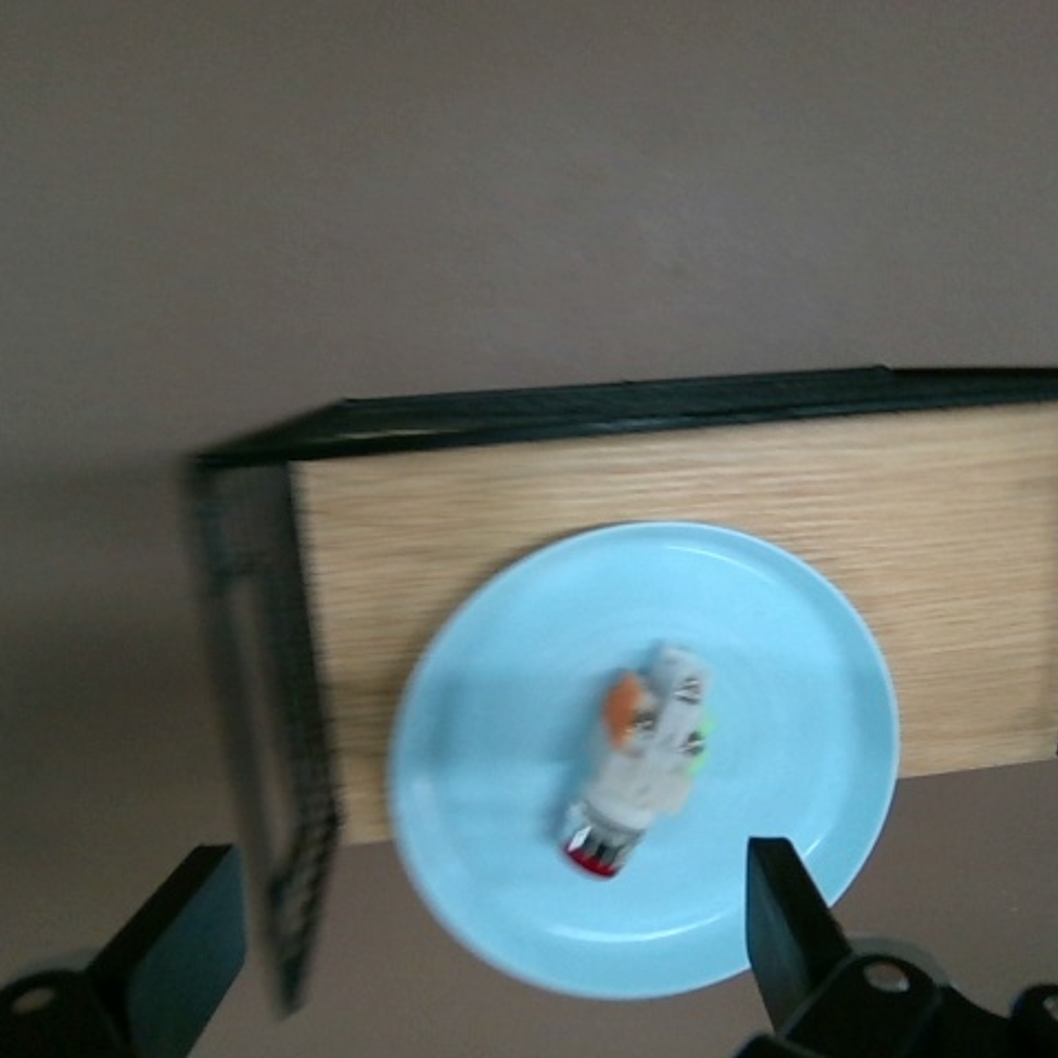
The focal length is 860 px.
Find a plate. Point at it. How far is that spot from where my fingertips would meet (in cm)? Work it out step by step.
Where the fingertips would meet: pixel (500, 861), depth ≈ 16.4 cm
Plate: pixel (499, 706), depth ≈ 30.8 cm
Ahead = object depth - fingertip depth = 30.8 - 16.4 = 14.4 cm
Right of the fingertips ≈ -0.9 cm
Down from the fingertips ≈ -0.2 cm
Straight-line distance = √(ahead² + right² + down²) = √(14.4² + (-0.9)² + (-0.2)²) = 14.4 cm
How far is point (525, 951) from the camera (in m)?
0.32
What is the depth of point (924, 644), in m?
0.33
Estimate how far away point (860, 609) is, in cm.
32.2
